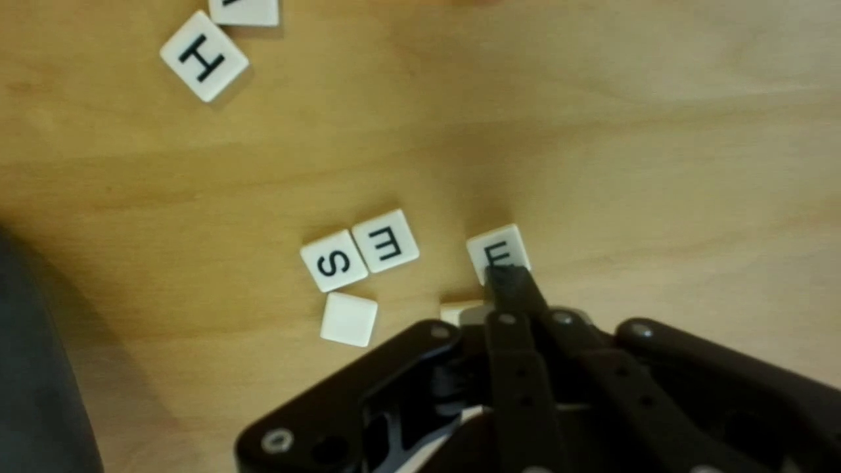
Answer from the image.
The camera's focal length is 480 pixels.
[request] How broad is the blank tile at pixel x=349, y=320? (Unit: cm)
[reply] 1.9 cm or so.
